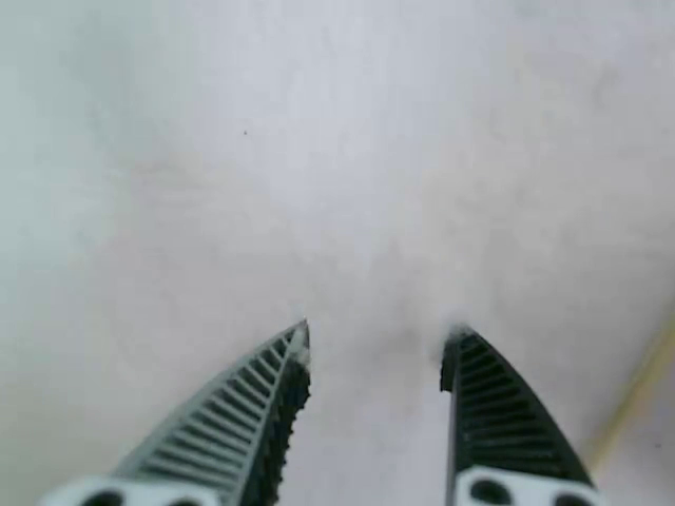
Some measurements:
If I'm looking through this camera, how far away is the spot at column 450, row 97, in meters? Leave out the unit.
0.127

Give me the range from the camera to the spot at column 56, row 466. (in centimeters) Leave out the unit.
14.7

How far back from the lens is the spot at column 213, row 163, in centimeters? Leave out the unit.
13.6

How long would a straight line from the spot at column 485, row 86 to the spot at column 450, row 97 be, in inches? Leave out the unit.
0.4

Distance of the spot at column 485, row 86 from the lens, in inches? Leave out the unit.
5.0

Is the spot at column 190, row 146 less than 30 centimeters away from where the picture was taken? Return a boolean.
True

